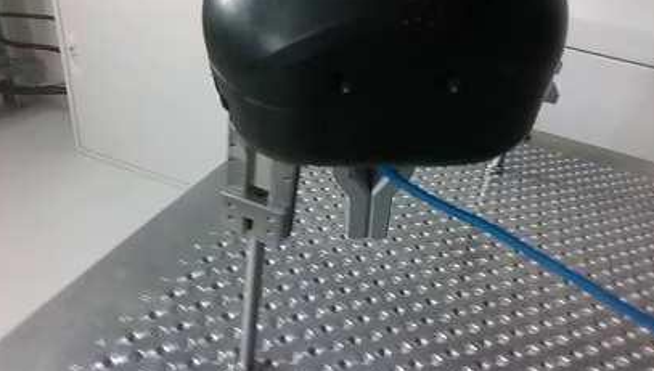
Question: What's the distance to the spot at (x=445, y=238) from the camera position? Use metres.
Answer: I'd say 0.425 metres.

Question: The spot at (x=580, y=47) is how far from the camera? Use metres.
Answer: Its depth is about 1.048 metres.

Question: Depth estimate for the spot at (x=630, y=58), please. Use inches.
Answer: The depth is 40.3 inches.

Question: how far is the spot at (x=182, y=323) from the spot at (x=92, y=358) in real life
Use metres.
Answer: The distance is about 0.053 metres.

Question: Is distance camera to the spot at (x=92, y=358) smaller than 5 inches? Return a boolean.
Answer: False

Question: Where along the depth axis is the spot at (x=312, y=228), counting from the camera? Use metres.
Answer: Roughly 0.409 metres.

